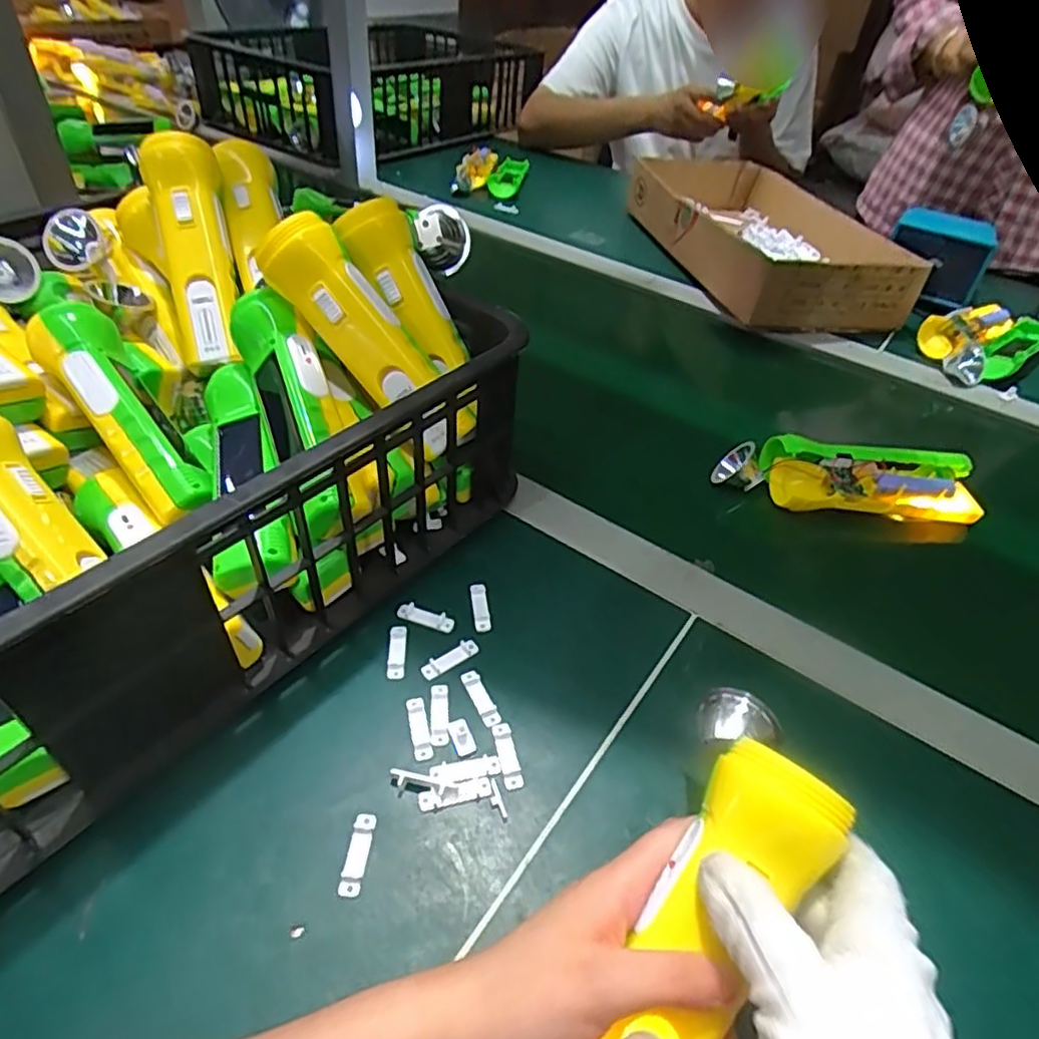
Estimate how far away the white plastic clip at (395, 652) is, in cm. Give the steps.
Edges: (399, 625), (394, 680)
Actual size ≈ 3.3 cm
Size in the image = √((399 - 394)² + (680 - 625)²) = 55 px
Focal length ≈ 660 px
Distance = focal length · actual size / size in the image = 660 · 3.3 / 55 = 39.6 cm
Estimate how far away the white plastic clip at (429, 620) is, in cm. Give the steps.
Edges: (397, 609), (454, 627)
Actual size ≈ 3.8 cm
Size in the image = √((454 - 397)² + (627 - 609)²) = 60 px
Distance = focal length · actual size / size in the image = 660 · 3.8 / 60 = 41.8 cm
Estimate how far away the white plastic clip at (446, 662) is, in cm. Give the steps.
Edges: (422, 675), (476, 643)
Actual size ≈ 3.8 cm
Size in the image = √((476 - 422)² + (675 - 643)²) = 63 px
Distance = focal length · actual size / size in the image = 660 · 3.8 / 63 = 39.8 cm
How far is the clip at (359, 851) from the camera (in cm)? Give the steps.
Edges: (367, 813), (346, 898)
Actual size ≈ 4.2 cm
Size in the image = √((367 - 346)² + (898 - 813)²) = 88 px
Distance = focal length · actual size / size in the image = 660 · 4.2 / 88 = 31.5 cm
